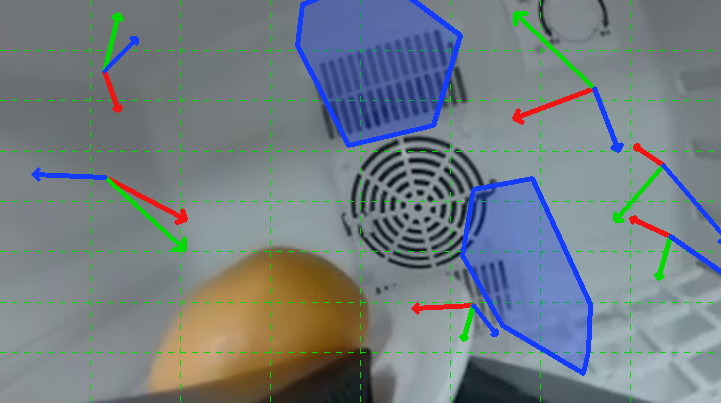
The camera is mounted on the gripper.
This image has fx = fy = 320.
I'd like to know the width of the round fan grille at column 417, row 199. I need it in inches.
3.2
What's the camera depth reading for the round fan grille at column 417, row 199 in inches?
7.3
